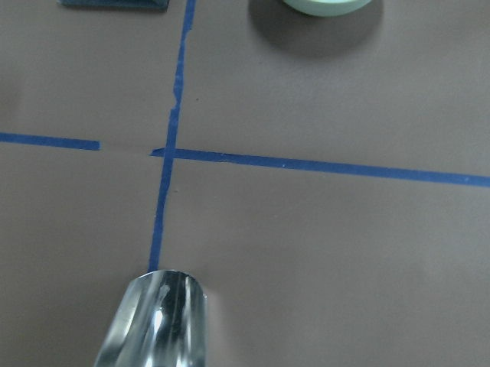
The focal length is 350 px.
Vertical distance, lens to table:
13.5 in
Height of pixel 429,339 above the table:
0.0 in
